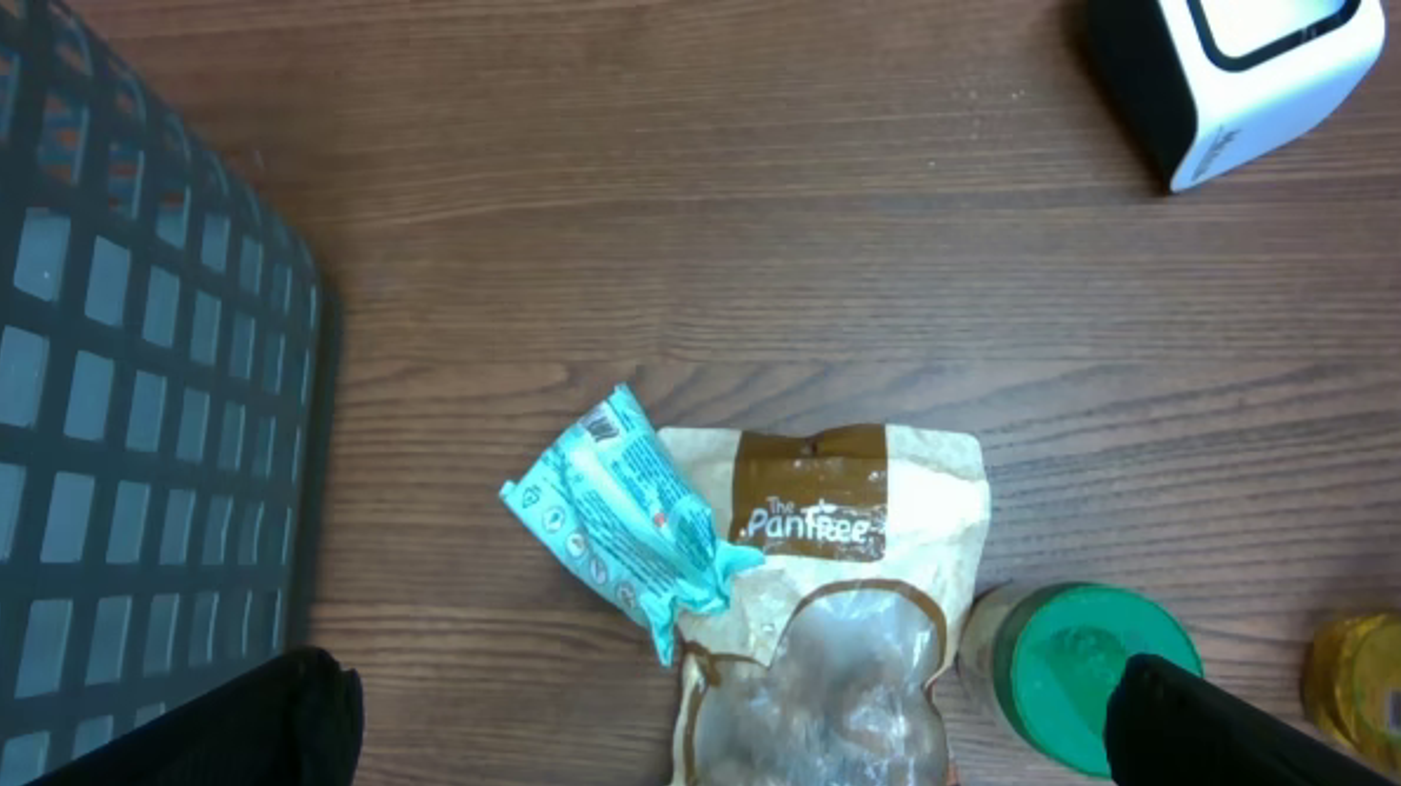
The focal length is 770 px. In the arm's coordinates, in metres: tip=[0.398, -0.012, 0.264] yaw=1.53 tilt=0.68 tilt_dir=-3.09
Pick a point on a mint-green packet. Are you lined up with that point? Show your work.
Mint-green packet: pixel (603, 502)
Spot straight below the gripper: (751, 624)
Error right in the image: about -0.064 m
Error up in the image: about 0.051 m
Image right, in the arm's axes = (cos(yaw), sin(yaw)) = (cos(1.53), sin(1.53)) = (0.041, 0.999)
Image up, in the arm's axes = (-sin(yaw), cos(yaw)) = (-0.999, 0.041)
Move = error right * image right + error up * image up = -0.064 * (0.041, 0.999) + 0.051 * (-0.999, 0.041) = (-0.054, -0.062) m
Goal = tip + move = (0.398, -0.012) + (-0.054, -0.062) = (0.344, -0.074) m
Length of the move = sqrt((-0.054)^2 + (-0.062)^2) = 0.082 m
Lined up (within 0.02 m)? 0.082 >= 0.02, so no
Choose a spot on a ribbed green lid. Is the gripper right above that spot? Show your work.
Ribbed green lid: pixel (1079, 624)
Spot straight below the gripper: (751, 624)
Error right in the image: about 0.116 m
Error up in the image: about 0.004 m
Image right, in the arm's axes = (cos(yaw), sin(yaw)) = (cos(1.53), sin(1.53)) = (0.041, 0.999)
Image up, in the arm's axes = (-sin(yaw), cos(yaw)) = (-0.999, 0.041)
Move = error right * image right + error up * image up = 0.116 * (0.041, 0.999) + 0.004 * (-0.999, 0.041) = (0.001, 0.116) m
Goal = tip + move = (0.398, -0.012) + (0.001, 0.116) = (0.399, 0.104) m
Length of the move = sqrt(0.001^2 + 0.116^2) = 0.116 m
Lined up (within 0.02 m)? 0.116 >= 0.02, so no
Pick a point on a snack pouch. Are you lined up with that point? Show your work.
Snack pouch: pixel (813, 761)
Spot straight below the gripper: (751, 624)
Error right in the image: about 0.025 m
Error up in the image: about -0.053 m
Image right, in the arm's axes = (cos(yaw), sin(yaw)) = (cos(1.53), sin(1.53)) = (0.041, 0.999)
Image up, in the arm's axes = (-sin(yaw), cos(yaw)) = (-0.999, 0.041)
Move = error right * image right + error up * image up = 0.025 * (0.041, 0.999) + (-0.053) * (-0.999, 0.041) = (0.054, 0.023) m
Goal = tip + move = (0.398, -0.012) + (0.054, 0.023) = (0.452, 0.011) m
Length of the move = sqrt(0.054^2 + 0.023^2) = 0.059 m
Lined up (within 0.02 m)? 0.059 >= 0.02, so no
